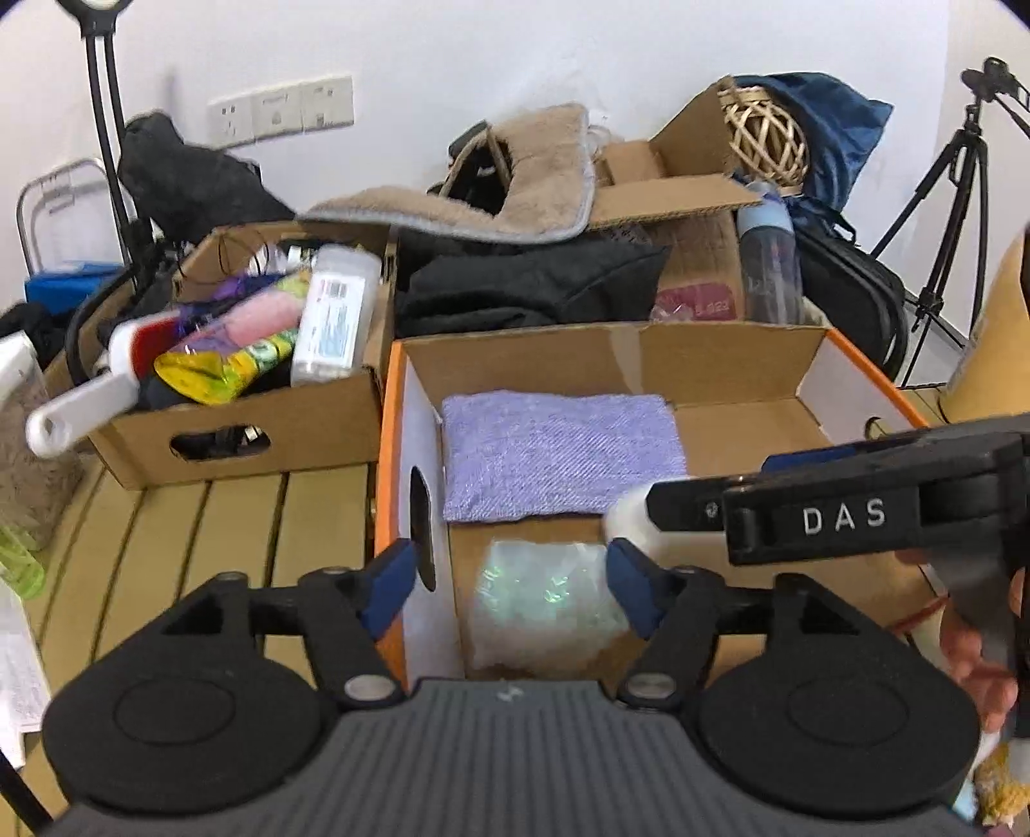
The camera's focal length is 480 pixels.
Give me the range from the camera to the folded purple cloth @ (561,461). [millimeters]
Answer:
approx. 258 millimeters
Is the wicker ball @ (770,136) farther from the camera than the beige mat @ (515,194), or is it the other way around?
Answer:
the wicker ball
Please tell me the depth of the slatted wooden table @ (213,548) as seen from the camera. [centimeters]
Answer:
approx. 23.6 centimeters
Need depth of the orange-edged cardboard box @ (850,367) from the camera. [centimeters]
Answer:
approx. 28.9 centimeters
